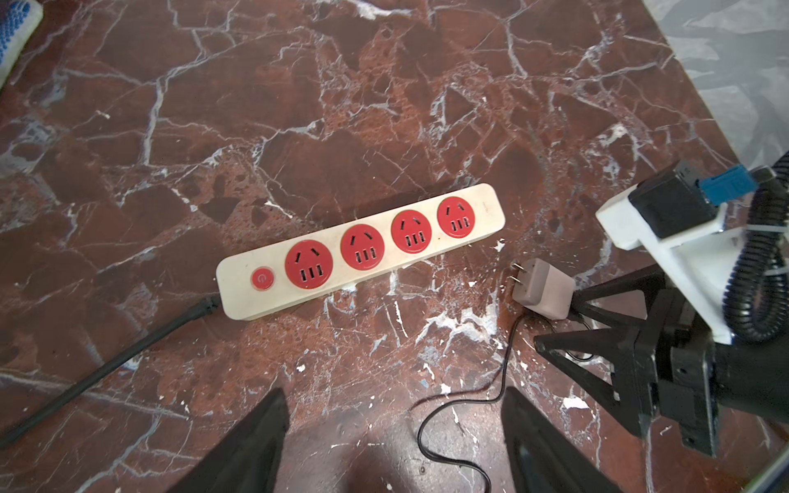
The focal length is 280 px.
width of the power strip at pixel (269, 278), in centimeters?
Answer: 4.7 cm
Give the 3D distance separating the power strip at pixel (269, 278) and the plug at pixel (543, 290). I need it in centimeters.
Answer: 23.9 cm
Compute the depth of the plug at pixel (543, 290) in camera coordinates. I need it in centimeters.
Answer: 25.7 cm
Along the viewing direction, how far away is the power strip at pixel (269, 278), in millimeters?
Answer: 211 mm
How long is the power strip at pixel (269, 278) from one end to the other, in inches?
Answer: 9.8 in
